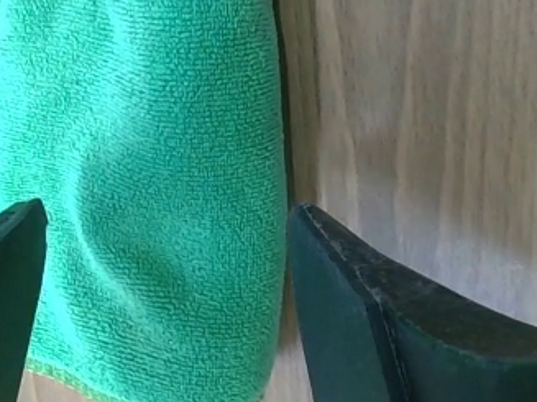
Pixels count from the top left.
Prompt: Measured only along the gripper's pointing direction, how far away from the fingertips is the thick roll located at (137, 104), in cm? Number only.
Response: 2.4

